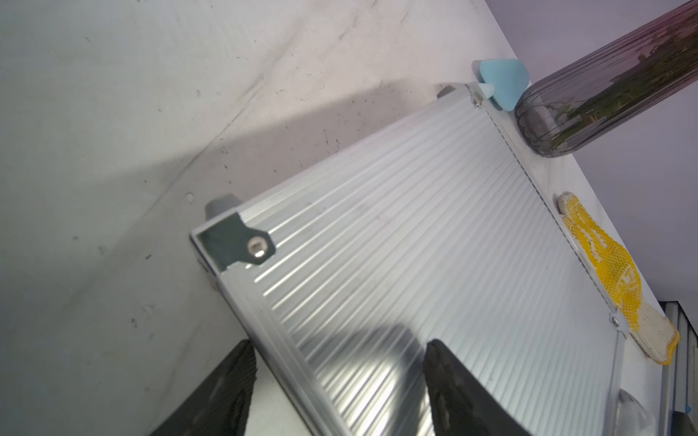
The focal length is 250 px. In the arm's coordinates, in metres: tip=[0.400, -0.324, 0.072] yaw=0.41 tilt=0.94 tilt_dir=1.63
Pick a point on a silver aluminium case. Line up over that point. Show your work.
Silver aluminium case: at (416, 245)
Spot straight below the gripper: (344, 353)
Gap right in the image ≈ 0.031 m
Gap up in the image ≈ 0.041 m
Image right, in the arm's axes = (cos(yaw), sin(yaw)) = (cos(0.41), sin(0.41)) = (0.917, 0.399)
Image up, in the arm's axes = (-sin(yaw), cos(yaw)) = (-0.399, 0.917)
Move = gap right * image right + gap up * image up = 0.031 * (0.917, 0.399) + 0.041 * (-0.399, 0.917) = (0.012, 0.050) m
Target = tip + move = (0.400, -0.324) + (0.012, 0.050) = (0.412, -0.274) m
Length of the move = sqrt(0.012^2 + 0.050^2) = 0.051 m
Lined up before the move (within 0.02 m)? 0.051 >= 0.02, so no
